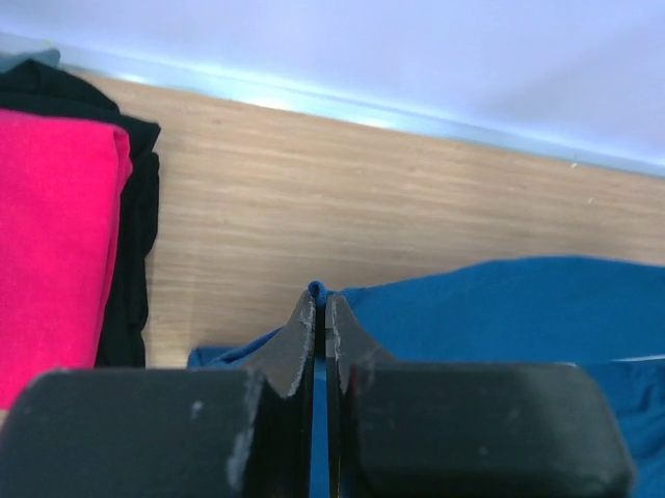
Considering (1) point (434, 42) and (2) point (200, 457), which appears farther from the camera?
(1) point (434, 42)

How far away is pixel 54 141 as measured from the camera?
0.302 meters

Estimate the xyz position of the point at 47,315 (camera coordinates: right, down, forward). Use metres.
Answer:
(-0.202, 0.046, 0.284)

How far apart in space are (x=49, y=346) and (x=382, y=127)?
412 millimetres

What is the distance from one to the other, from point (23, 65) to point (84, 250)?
19.9 centimetres

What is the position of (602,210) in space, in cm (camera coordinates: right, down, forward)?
(38.7, -5.9, 58.1)

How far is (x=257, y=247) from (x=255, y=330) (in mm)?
84

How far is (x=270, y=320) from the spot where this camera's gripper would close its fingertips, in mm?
267

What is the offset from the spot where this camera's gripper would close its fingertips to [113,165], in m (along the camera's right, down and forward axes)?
(-0.166, -0.084, 0.163)

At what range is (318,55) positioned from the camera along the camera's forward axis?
44.1 cm

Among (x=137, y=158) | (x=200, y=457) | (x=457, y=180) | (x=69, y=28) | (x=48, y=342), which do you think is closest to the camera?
(x=200, y=457)

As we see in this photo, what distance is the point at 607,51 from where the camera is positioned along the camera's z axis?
0.427 meters

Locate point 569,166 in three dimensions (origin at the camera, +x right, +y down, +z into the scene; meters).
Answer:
(0.343, -0.123, 0.586)

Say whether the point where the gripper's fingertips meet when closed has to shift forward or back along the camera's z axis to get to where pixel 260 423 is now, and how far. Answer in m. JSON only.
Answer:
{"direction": "back", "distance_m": 0.114}

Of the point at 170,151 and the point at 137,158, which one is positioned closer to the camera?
the point at 137,158

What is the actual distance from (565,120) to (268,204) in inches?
16.71

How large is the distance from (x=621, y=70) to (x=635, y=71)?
0.054 feet

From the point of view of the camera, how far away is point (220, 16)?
1.278 ft

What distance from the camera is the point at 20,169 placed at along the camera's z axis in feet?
0.970

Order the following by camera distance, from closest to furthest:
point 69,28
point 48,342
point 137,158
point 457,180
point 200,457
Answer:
point 200,457, point 48,342, point 137,158, point 69,28, point 457,180

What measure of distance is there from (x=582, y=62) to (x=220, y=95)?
1.325 feet

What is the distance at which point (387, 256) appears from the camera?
461mm

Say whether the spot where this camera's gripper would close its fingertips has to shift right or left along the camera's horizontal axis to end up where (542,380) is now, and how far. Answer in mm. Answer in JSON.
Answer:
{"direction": "right", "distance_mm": 21}

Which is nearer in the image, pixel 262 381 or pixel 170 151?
pixel 262 381

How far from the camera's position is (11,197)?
0.956ft

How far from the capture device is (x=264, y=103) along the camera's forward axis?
0.474m

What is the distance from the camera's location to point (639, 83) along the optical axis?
0.476 metres
